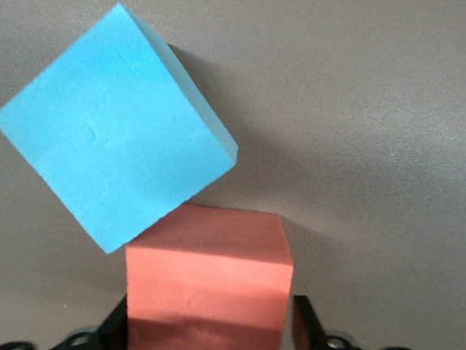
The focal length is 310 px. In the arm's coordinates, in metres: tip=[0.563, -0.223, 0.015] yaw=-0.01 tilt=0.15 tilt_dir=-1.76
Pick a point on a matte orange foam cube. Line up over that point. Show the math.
Matte orange foam cube: pixel (210, 270)
Going straight down, the gripper lands at: (217, 315)
Gap right in the image ≈ 0.003 m
Gap up in the image ≈ 0.046 m
Image right, in the arm's axes = (cos(yaw), sin(yaw)) = (cos(-0.01), sin(-0.01)) = (1.000, -0.010)
Image up, in the arm's axes = (-sin(yaw), cos(yaw)) = (0.010, 1.000)
Move = gap right * image right + gap up * image up = 0.003 * (1.000, -0.010) + 0.046 * (0.010, 1.000) = (0.003, 0.046) m
Target = tip + move = (0.563, -0.223) + (0.003, 0.046) = (0.566, -0.177) m
Distance to move = sqrt(0.003^2 + 0.046^2) = 0.046 m
Lined up before moving (within 0.02 m)? 0.046 >= 0.02, so no
